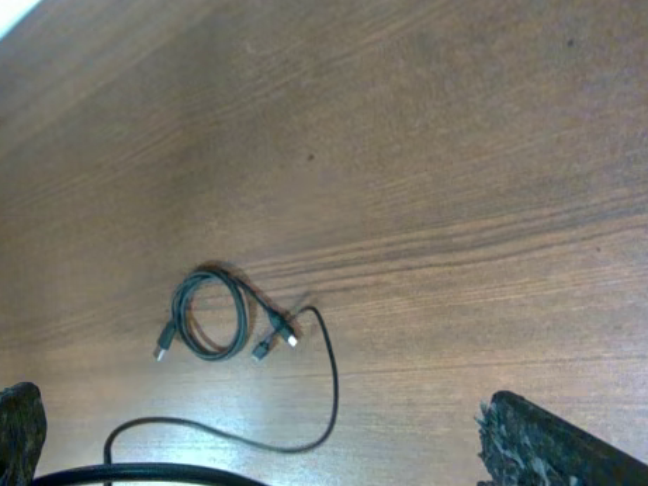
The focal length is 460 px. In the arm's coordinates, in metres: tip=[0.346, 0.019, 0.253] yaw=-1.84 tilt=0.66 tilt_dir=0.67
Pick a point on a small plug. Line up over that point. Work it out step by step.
Small plug: at (167, 335)
Spot straight below the gripper: (473, 277)
Gap right in the picture ≈ -0.279 m
Gap up in the picture ≈ -0.078 m
Picture right, in the arm's axes = (cos(yaw), sin(yaw)) = (cos(-1.84), sin(-1.84)) = (-0.266, -0.964)
Picture up, in the arm's axes = (-sin(yaw), cos(yaw)) = (0.964, -0.266)
Move = gap right · picture right + gap up · picture up = -0.279 · (-0.266, -0.964) + (-0.078) · (0.964, -0.266) = (-0.001, 0.290) m
Target = tip + move = (0.346, 0.019) + (-0.001, 0.290) = (0.345, 0.309) m
Distance to move = √((-0.001)² + 0.290²) = 0.290 m
Already lined up (within 0.02 m)? 0.290 ≥ 0.02, so no
